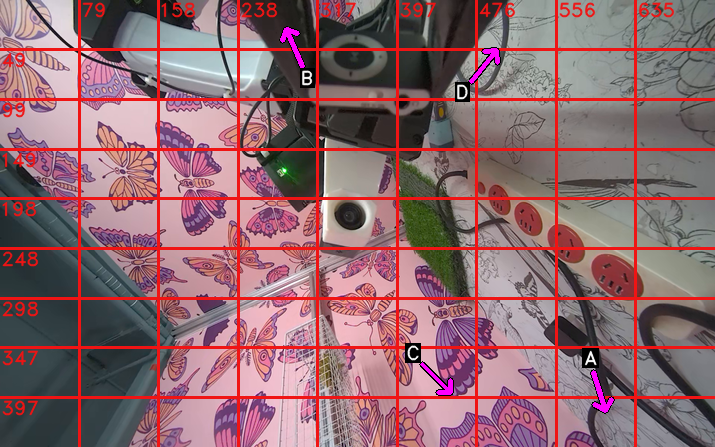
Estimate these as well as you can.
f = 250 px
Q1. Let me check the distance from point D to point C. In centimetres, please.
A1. 53.6

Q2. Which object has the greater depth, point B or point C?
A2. point C

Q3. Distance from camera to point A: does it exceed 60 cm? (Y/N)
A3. N

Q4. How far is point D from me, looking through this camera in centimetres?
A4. 26.8

